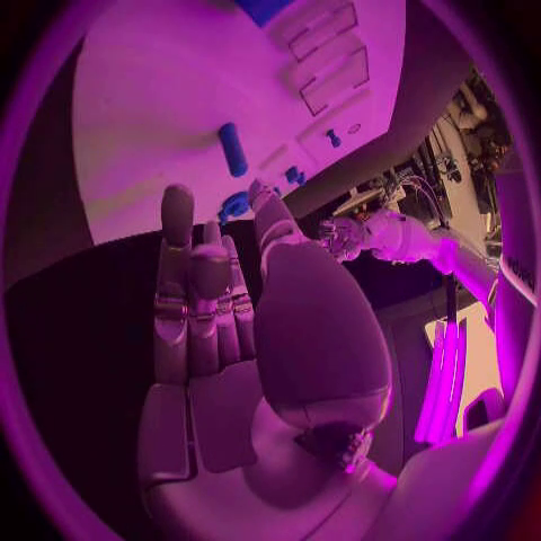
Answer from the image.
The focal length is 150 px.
From the lens, the surface at (296, 113) is about 129 millimetres away.
The distance from the camera to the surface at (229, 115) is 101 millimetres.
Depth-wise, the surface at (387, 156) exceeds the surface at (318, 135) by 170 millimetres.
The surface at (384, 310) appears at a camera distance of 2100 millimetres.
